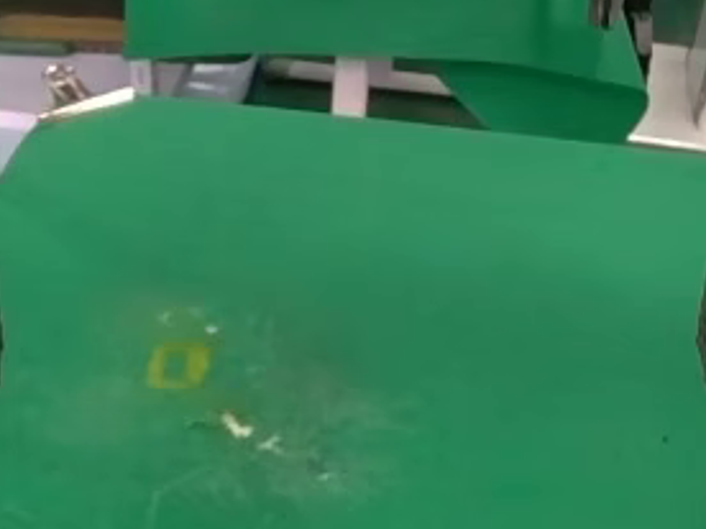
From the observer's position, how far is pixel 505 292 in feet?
2.18

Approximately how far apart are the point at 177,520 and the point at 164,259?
0.648 feet

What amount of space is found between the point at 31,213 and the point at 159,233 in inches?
3.28

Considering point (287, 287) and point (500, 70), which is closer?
point (287, 287)

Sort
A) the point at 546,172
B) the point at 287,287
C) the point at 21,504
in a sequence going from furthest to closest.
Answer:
the point at 546,172
the point at 287,287
the point at 21,504

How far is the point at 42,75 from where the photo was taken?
1.78m

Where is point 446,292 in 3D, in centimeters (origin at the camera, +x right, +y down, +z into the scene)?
(5.3, 1.6, 65.9)

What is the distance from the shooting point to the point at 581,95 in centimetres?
132.7

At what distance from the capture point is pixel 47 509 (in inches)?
19.67

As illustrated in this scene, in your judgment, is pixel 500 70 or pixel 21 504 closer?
pixel 21 504

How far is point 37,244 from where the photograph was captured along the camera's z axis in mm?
658

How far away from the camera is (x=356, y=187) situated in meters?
0.74

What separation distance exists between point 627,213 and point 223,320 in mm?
291

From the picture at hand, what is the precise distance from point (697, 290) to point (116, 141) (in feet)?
1.27

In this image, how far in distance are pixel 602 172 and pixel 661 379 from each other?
209mm

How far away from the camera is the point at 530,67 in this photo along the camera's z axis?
1.32 m

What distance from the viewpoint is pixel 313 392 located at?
0.58 metres

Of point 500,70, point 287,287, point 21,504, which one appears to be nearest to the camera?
point 21,504

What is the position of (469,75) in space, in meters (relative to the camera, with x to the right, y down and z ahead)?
(0.137, -0.228, 1.339)

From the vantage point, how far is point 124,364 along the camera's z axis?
58.2 centimetres

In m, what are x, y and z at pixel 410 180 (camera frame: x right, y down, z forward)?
(0.037, -0.057, 0.751)

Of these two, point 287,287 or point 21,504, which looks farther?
point 287,287

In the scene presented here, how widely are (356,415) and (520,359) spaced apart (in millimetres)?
104
